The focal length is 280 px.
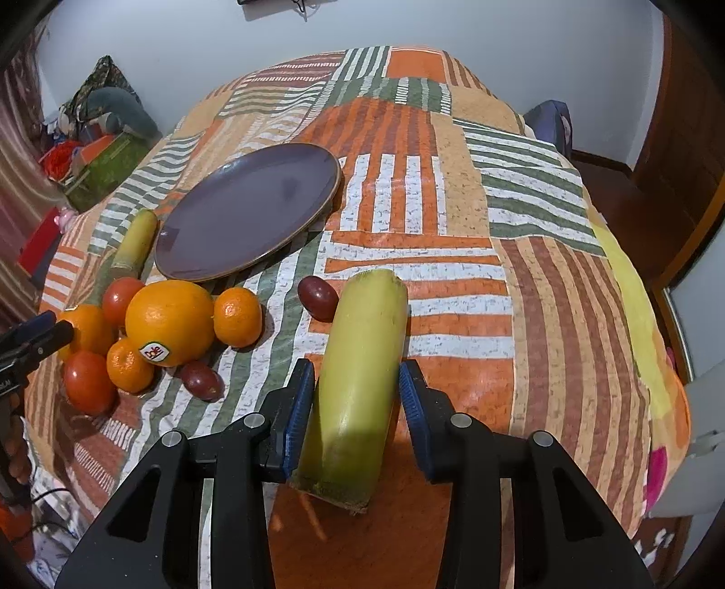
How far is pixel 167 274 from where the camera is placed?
0.195 m

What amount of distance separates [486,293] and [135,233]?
1.139 feet

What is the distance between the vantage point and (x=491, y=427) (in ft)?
0.376

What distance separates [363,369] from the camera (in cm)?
10.4

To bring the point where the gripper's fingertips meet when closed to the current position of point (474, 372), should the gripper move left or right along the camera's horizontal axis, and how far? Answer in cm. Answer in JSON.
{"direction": "right", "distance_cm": 5.8}

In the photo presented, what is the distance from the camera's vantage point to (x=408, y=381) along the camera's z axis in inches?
3.95

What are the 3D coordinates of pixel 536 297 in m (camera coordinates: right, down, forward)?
(0.108, -0.002, 0.141)

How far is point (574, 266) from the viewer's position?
156 mm

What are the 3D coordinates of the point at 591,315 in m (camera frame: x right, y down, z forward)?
(0.152, 0.010, 0.132)

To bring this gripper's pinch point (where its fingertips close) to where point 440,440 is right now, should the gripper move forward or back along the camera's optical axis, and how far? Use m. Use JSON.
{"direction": "back", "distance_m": 0.058}

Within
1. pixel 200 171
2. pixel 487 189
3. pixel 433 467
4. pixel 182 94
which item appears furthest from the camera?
pixel 182 94

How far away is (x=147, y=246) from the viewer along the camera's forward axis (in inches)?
9.92

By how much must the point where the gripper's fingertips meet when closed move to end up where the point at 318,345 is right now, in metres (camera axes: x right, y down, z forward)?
(-0.021, -0.012, 0.018)

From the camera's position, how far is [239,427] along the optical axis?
72 millimetres

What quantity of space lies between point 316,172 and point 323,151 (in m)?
0.033

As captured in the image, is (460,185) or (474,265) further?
(460,185)

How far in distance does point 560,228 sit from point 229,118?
20.35 inches

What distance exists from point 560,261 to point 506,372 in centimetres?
9.9

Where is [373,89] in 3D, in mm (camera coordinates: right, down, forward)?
(30, -337, 356)

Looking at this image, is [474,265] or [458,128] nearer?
[474,265]

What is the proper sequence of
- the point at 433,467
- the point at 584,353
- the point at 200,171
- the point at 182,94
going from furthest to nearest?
the point at 182,94 → the point at 200,171 → the point at 584,353 → the point at 433,467

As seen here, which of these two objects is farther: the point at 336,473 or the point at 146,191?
the point at 146,191

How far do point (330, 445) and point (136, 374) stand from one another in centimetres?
13.9

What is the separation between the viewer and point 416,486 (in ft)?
0.342

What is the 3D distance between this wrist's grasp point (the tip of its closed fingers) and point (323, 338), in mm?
31

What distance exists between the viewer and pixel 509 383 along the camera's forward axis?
0.401 ft

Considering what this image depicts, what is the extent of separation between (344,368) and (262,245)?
0.431 ft
